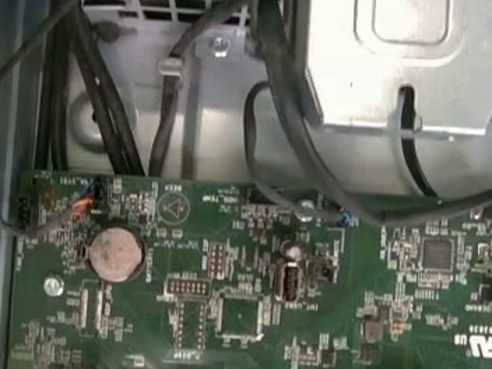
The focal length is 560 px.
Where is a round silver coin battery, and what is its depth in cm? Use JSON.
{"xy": [116, 250], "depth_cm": 20.8}
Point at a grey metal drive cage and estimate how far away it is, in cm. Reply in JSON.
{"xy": [413, 2], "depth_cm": 13.1}
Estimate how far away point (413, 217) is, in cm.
20.2
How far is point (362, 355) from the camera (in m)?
0.211
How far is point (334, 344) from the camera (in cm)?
21.2
